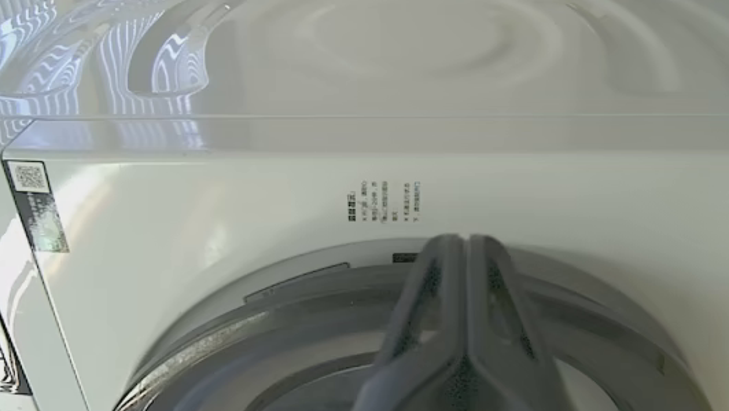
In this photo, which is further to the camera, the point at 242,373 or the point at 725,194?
the point at 242,373

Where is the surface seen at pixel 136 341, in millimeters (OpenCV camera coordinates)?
(-155, 94, 497)

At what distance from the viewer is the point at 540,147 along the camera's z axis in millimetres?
401

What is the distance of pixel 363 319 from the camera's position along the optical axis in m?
0.435

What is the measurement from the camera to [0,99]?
49.1 centimetres

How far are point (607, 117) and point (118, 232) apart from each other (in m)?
0.325

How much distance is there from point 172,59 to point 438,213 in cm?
26.1

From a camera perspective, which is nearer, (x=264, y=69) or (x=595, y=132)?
(x=595, y=132)

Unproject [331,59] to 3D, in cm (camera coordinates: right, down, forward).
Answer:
(-2.4, -11.5, 53.0)

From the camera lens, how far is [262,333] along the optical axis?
441 millimetres

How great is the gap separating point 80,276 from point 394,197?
21.6cm

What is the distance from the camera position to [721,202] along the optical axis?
40.7 cm

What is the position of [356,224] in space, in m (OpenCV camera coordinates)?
(-0.003, 0.013, 0.433)

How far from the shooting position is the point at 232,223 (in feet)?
1.436

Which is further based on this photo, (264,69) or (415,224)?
(264,69)

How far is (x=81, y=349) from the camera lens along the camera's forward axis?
504mm

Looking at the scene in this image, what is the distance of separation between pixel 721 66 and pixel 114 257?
0.461 meters

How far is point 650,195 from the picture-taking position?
0.407 meters

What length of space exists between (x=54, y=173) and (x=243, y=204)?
0.114 m

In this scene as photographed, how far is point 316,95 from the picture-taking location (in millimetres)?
473

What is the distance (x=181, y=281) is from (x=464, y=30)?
30.9cm
